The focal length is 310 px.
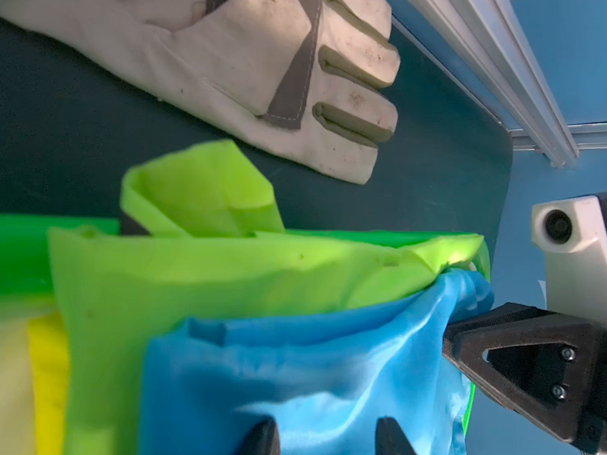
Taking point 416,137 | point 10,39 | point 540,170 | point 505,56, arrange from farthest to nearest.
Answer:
1. point 540,170
2. point 416,137
3. point 505,56
4. point 10,39

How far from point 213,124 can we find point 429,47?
0.23m

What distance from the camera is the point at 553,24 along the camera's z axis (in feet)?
0.94

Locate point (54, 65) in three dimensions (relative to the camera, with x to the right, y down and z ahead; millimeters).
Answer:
(-95, -58, 129)

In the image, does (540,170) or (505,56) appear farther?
(540,170)

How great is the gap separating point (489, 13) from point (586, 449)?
0.824 ft

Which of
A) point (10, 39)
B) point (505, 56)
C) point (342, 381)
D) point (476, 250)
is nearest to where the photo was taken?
point (342, 381)

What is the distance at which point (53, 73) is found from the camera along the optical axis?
0.13 meters

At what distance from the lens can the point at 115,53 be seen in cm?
13.5

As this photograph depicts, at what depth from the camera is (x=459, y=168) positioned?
1.261 feet

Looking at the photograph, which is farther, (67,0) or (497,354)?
(497,354)

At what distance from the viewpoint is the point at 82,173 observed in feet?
0.46

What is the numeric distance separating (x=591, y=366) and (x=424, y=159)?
216 mm

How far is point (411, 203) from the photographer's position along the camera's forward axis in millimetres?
318

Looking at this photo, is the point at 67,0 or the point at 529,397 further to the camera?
the point at 529,397

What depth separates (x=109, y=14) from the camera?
0.13 meters

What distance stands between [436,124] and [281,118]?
210mm

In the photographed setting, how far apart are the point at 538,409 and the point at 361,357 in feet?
0.45

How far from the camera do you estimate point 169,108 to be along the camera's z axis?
15.7cm

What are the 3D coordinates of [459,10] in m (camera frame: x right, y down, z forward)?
(0.100, -0.130, 0.192)

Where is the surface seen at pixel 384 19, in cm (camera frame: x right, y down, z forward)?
(6.1, -14.4, 22.7)

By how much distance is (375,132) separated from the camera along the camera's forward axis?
246 mm

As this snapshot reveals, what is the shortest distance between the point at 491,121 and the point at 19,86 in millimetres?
503
